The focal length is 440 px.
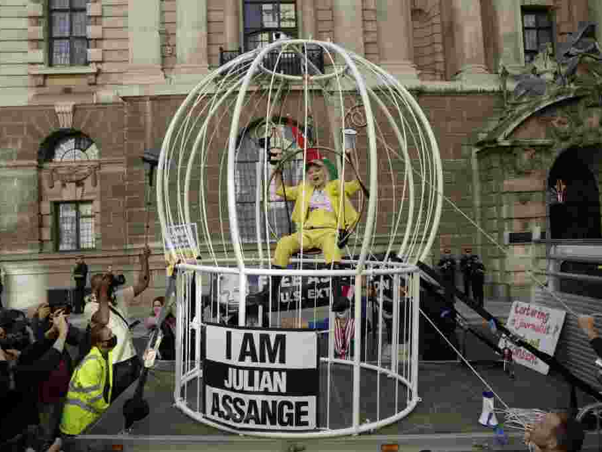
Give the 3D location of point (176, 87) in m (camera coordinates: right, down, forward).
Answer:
(-3.83, -4.29, 13.84)

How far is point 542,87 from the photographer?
13.5m

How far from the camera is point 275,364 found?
3.61 metres

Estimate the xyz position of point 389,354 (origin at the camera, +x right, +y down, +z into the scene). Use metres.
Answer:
(1.34, 1.94, 6.70)

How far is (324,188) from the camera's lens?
510 cm

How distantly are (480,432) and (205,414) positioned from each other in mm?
2458

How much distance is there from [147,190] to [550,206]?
13328mm

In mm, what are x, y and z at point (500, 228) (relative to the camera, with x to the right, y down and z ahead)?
(6261, 83, 13761)

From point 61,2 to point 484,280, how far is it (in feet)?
55.7

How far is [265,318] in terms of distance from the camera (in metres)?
6.11

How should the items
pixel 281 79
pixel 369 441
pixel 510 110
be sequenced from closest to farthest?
pixel 369 441 < pixel 281 79 < pixel 510 110

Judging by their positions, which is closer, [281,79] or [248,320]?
[281,79]

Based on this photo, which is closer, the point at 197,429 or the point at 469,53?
the point at 197,429

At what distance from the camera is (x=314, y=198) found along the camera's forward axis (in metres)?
5.00

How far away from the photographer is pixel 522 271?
1344 centimetres

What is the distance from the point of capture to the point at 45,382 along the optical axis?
369 cm

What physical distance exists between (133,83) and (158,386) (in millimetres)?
11229

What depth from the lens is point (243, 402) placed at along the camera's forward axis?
3692 mm

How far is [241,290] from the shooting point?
3807 millimetres

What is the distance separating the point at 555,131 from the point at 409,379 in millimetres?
11708

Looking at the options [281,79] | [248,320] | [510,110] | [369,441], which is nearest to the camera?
[369,441]

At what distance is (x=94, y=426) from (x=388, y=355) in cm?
412

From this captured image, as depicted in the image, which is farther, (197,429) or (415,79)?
(415,79)
